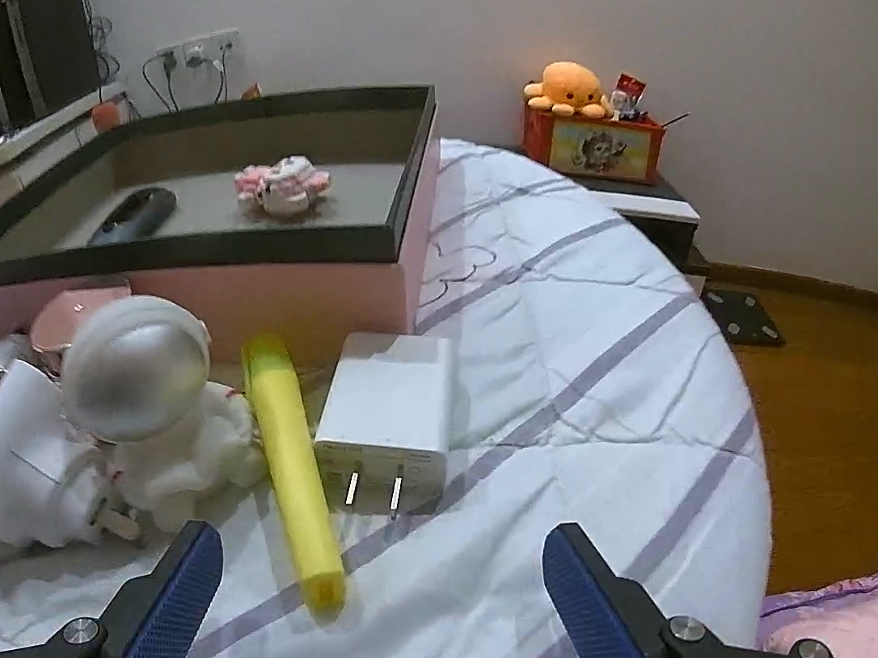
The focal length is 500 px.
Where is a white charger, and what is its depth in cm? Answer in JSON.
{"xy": [390, 413], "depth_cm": 14.7}
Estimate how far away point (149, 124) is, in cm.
33.8
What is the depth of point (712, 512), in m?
0.131
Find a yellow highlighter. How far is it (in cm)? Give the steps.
Location: (297, 470)
Endpoints: (271, 484), (320, 471)
Apparent size = √((320 − 271)² + (484 − 471)²) = 51 px
Physical size ≈ 1.4 cm
Distance from the camera = focal length × physical size / apparent size = 500 × 1.4 / 51 = 13.7 cm
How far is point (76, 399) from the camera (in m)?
0.121
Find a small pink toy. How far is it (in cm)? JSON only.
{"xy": [280, 187], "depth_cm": 25.9}
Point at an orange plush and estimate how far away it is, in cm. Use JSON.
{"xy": [567, 86], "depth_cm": 89.3}
